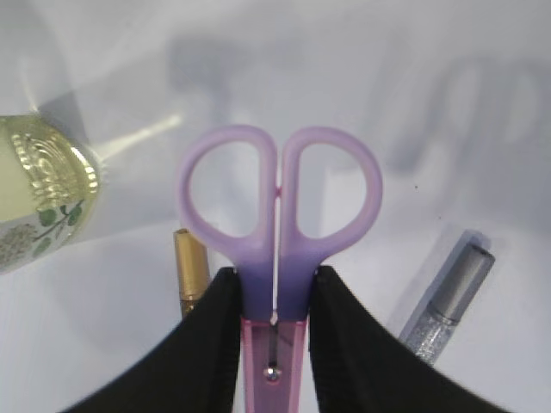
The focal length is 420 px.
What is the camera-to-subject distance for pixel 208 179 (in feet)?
0.656

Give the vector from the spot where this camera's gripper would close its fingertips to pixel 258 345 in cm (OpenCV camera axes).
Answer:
(-0.4, 2.0, 0.2)

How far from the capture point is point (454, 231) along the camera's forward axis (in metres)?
0.178

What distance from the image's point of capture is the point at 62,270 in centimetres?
23.4

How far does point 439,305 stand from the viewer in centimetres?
17.5

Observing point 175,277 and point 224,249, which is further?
point 175,277

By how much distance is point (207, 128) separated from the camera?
19.5cm

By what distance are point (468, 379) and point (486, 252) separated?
0.062 metres

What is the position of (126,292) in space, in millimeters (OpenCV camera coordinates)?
(-80, 54, 226)

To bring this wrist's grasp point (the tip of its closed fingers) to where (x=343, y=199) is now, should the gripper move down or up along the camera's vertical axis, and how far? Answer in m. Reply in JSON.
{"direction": "up", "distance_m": 0.022}

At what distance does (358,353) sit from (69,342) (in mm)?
224

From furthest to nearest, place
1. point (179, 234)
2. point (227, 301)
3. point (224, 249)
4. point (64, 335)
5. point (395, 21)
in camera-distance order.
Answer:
point (64, 335), point (179, 234), point (395, 21), point (224, 249), point (227, 301)

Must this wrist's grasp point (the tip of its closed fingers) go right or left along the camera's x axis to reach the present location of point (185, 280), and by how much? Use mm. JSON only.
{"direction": "left", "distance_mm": 43}

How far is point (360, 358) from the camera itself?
74 millimetres

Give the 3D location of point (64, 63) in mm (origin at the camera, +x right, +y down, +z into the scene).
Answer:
(-103, -61, 205)

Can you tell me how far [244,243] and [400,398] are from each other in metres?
0.063

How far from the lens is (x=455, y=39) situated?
162mm

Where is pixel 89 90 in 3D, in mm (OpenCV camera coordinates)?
(-90, -48, 205)

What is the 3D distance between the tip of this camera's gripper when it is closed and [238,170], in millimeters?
84

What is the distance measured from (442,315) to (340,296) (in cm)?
9.8

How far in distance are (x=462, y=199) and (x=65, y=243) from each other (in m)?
0.194

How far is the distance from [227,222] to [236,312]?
102mm

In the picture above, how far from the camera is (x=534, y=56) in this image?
157 mm

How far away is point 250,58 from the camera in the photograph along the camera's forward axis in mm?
183

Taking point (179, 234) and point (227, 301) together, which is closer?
point (227, 301)

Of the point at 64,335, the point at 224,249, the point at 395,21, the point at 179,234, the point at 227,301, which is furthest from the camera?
the point at 64,335
